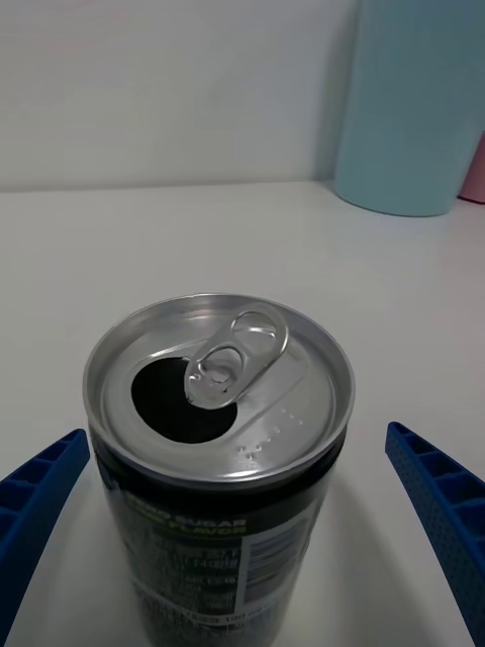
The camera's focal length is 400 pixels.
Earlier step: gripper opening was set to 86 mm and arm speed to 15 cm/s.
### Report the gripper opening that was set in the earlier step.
The gripper opening was set to 86 mm.

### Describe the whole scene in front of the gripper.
An opened drink can with a dark label stands on a white surface between two blue gripper fingers. Behind it, a light blue rounded object stands near a white wall, with a bit of something pink at the right edge.

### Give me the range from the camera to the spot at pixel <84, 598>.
Roughly 5.3 inches from the viewpoint.

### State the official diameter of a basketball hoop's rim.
A basketball hoop's rim is 18 inches (about 46 cm) in diameter.

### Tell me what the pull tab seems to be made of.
Shiny metal, likely aluminum.

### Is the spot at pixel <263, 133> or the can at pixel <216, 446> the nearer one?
It's the can at pixel <216, 446>.

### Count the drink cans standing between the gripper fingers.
There is one can between the gripper fingers.

